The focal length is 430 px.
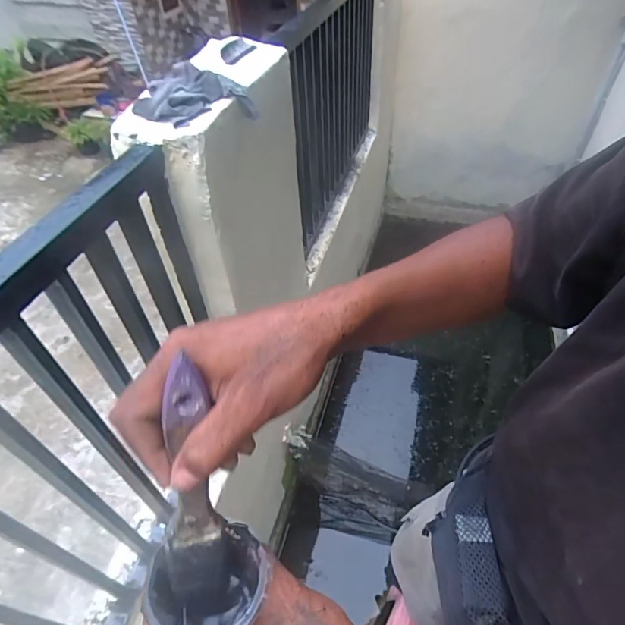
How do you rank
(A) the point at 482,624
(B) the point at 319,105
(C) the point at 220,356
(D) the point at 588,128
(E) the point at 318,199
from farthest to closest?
1. (D) the point at 588,128
2. (E) the point at 318,199
3. (B) the point at 319,105
4. (A) the point at 482,624
5. (C) the point at 220,356

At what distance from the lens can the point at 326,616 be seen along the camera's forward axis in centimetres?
28.0

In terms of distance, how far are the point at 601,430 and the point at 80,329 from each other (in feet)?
1.723

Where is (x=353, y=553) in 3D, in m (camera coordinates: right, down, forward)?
(0.176, 0.996, 1.759)

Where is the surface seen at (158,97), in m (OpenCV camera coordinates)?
(-0.206, -0.291, 0.599)

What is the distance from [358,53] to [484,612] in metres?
1.791

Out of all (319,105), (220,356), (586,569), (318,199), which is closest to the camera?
(220,356)

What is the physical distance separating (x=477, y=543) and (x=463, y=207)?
2557 mm

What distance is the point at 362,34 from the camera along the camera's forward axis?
64.00 inches

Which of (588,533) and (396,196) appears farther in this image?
(396,196)

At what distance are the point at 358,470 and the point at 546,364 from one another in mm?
1246

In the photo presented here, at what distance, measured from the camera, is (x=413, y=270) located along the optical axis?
308 millimetres

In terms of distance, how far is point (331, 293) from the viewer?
26.8 cm

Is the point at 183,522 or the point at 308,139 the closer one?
the point at 183,522

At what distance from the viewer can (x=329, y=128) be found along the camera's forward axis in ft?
4.833

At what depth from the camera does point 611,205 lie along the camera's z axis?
26.2 centimetres

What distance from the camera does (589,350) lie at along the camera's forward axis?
0.889 ft

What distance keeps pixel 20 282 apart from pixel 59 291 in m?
0.046

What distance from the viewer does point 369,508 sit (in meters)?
1.582

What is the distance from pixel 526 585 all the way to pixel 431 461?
139.1cm

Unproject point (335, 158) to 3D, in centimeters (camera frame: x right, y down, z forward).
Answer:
(9.2, -58.0, 161.1)

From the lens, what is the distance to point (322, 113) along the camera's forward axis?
1377 mm
